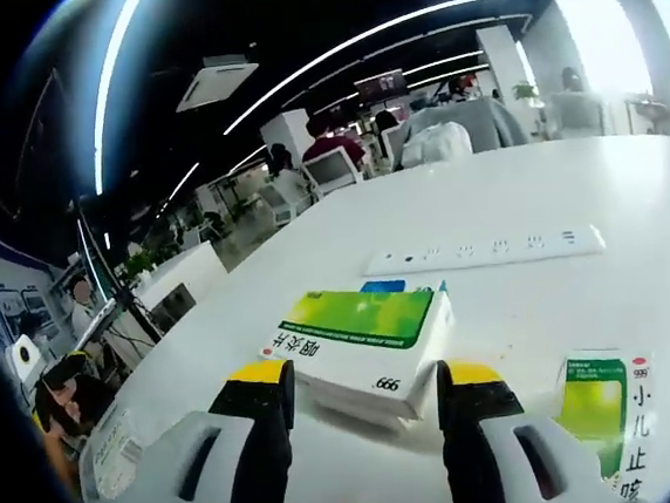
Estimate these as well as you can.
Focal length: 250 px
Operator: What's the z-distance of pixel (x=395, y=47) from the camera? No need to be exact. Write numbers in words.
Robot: one hundred forty-three inches
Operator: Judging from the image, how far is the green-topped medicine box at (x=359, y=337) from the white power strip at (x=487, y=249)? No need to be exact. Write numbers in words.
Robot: eight inches
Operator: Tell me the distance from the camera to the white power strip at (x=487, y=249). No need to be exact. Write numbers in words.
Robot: ten inches
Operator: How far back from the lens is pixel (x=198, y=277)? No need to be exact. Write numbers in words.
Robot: seventy-one inches
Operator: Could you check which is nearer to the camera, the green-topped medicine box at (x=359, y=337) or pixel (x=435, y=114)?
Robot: the green-topped medicine box at (x=359, y=337)
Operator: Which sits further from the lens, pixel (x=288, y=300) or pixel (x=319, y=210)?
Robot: pixel (x=319, y=210)
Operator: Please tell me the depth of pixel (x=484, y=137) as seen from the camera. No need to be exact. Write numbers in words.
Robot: thirty-two inches
